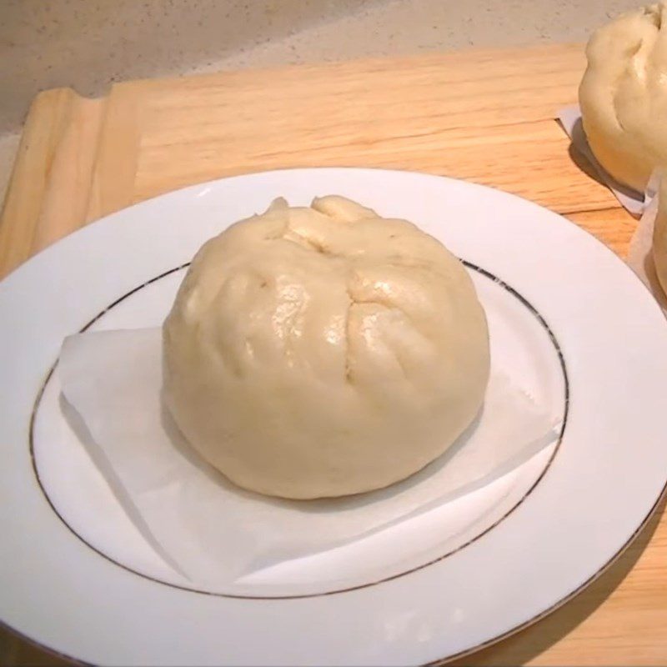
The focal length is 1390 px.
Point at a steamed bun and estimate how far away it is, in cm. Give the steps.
Location: (323, 351)
Edge pixels: (166, 366), (486, 333)
Apparent size = √((486 − 166)² + (366 − 333)²) = 322 px
Actual size ≈ 10.1 cm
Distance from the camera = focal length × actual size ÷ apparent size = 1390 × 10.1 ÷ 322 = 43.6 cm
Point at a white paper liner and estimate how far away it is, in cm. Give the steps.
Location: (242, 516)
Edge pixels: (83, 441), (546, 445)
Apparent size = √((546 − 83)² + (445 − 441)²) = 463 px
Actual size ≈ 14.8 cm
Distance from the camera = focal length × actual size ÷ apparent size = 1390 × 14.8 ÷ 463 = 44.4 cm
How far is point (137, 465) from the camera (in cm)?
44.9
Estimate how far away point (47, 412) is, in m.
0.470
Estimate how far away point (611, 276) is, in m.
0.489
